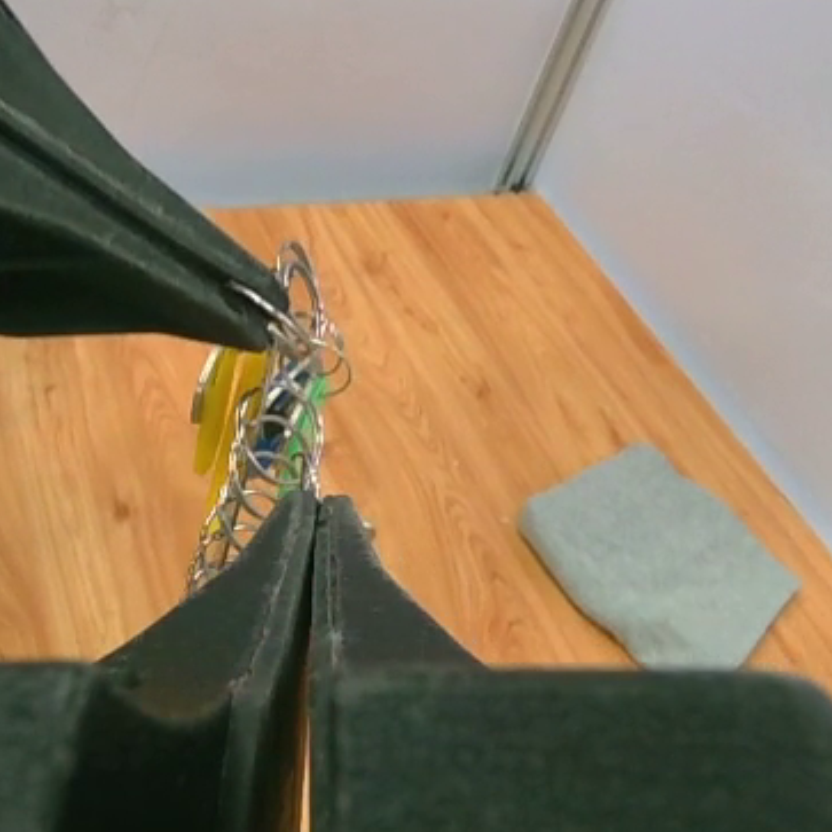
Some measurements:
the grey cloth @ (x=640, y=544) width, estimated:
19 centimeters
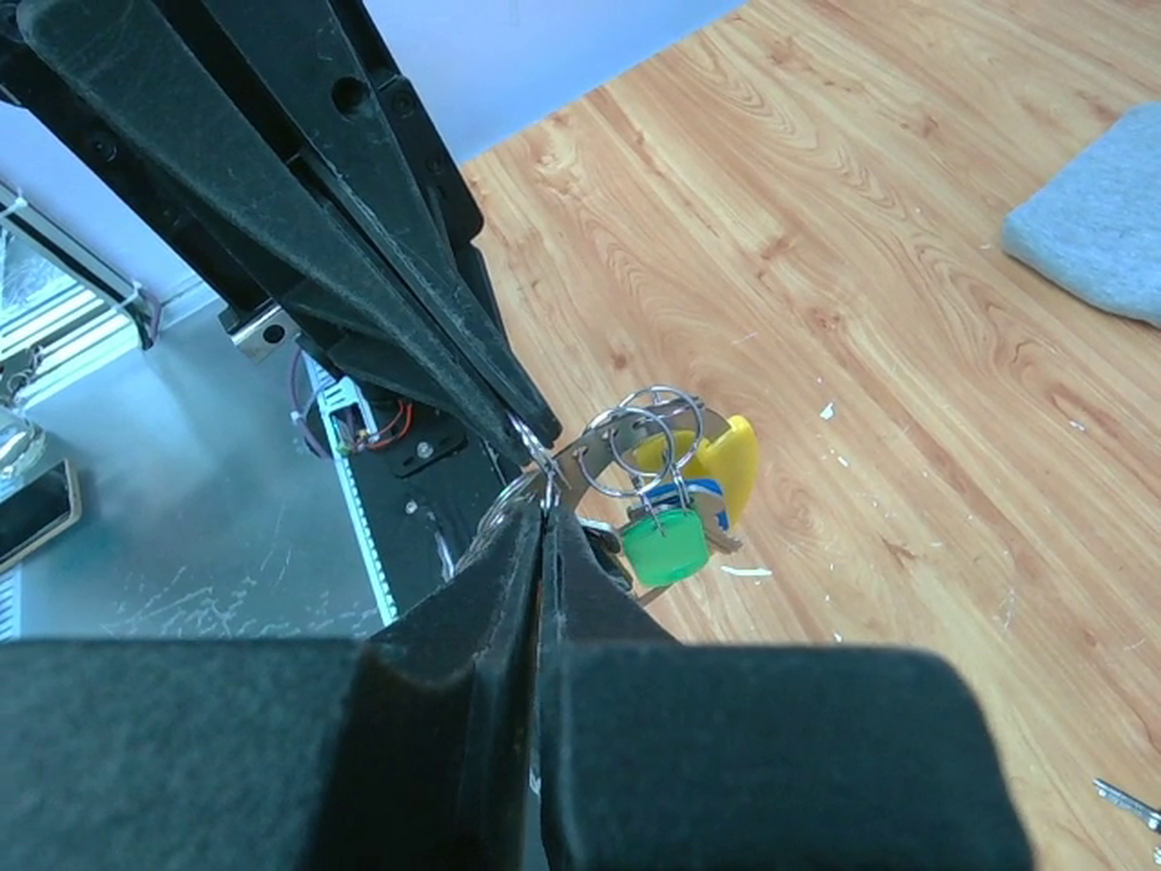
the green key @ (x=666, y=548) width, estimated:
2 centimeters
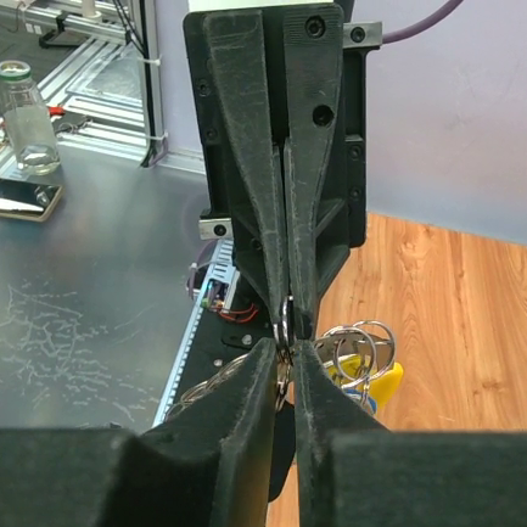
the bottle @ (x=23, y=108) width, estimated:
7 centimeters
